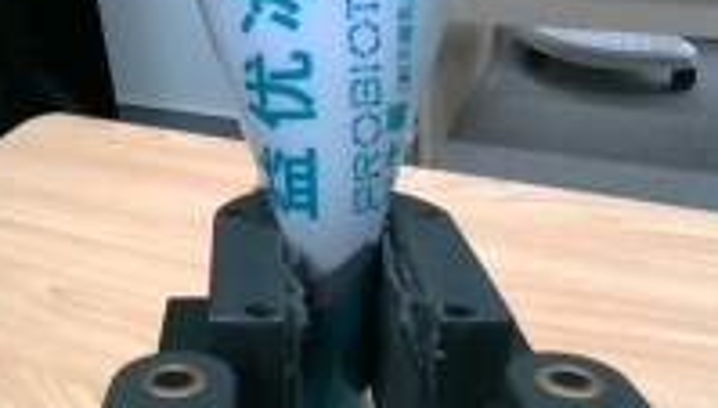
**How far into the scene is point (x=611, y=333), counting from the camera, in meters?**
0.381m

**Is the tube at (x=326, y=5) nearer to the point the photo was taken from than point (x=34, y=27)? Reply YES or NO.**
YES

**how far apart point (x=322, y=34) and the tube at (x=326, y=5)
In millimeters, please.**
3mm

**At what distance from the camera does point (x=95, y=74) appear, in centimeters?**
150.6cm

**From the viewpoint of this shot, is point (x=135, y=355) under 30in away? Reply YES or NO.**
YES

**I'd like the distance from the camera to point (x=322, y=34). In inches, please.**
3.0in

